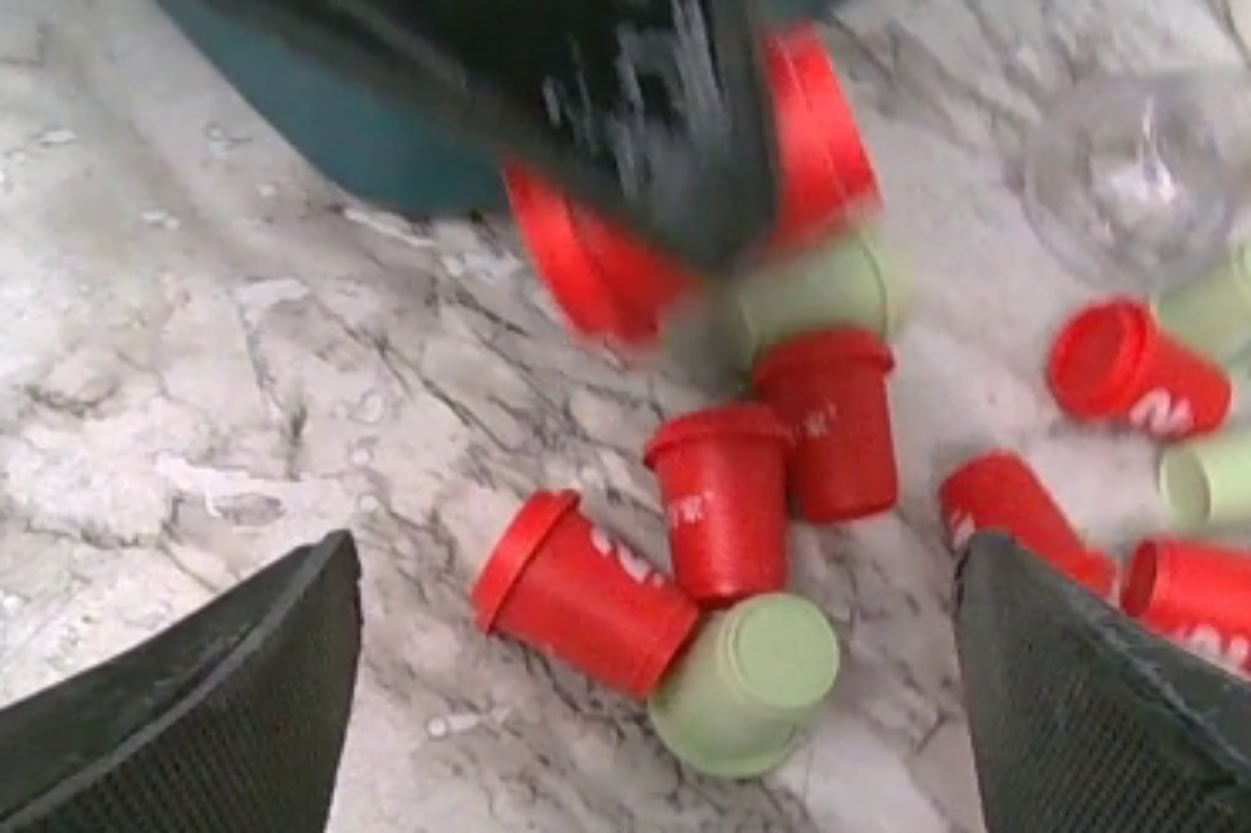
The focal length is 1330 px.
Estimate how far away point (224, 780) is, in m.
0.103
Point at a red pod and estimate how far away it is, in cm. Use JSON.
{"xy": [561, 588], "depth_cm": 27.4}
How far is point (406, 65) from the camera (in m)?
0.149
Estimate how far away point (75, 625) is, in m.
0.270
